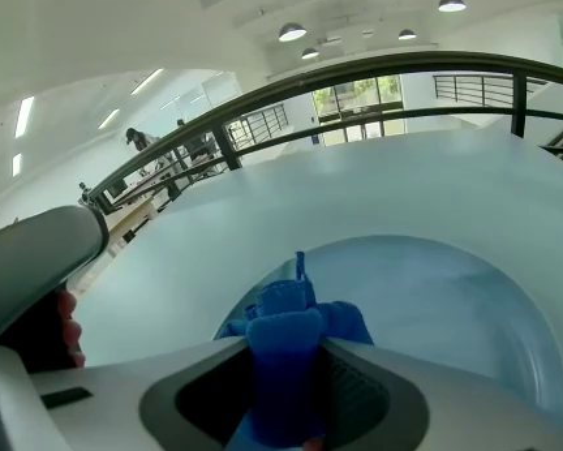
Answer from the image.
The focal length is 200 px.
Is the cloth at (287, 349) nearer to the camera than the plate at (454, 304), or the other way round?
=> cloth
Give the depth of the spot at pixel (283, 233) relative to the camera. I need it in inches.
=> 11.9
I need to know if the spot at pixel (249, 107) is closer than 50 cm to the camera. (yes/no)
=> No.
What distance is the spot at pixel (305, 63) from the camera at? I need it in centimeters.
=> 535.3
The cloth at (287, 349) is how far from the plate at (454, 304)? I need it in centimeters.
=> 14.6
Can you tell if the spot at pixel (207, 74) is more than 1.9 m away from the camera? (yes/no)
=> Yes.
